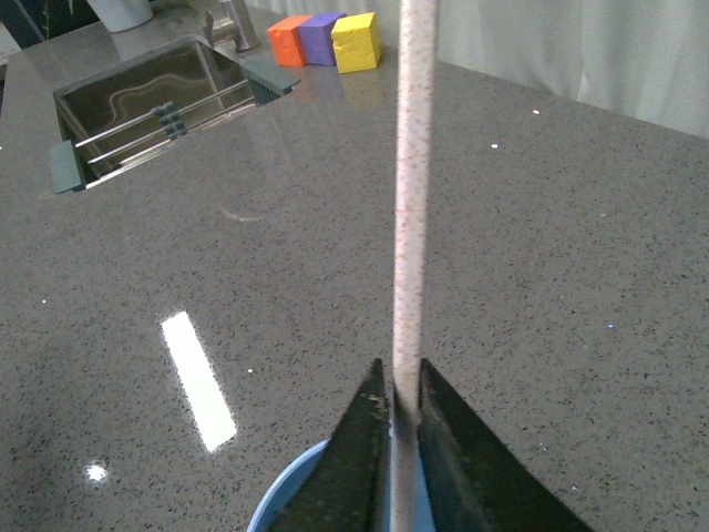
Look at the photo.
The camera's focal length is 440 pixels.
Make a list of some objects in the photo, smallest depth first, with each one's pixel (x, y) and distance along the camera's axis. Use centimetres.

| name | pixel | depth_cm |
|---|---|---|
| yellow cube | [357, 42] | 64.5 |
| purple cube | [315, 33] | 68.4 |
| orange cube | [284, 37] | 71.5 |
| metal faucet | [234, 23] | 84.5 |

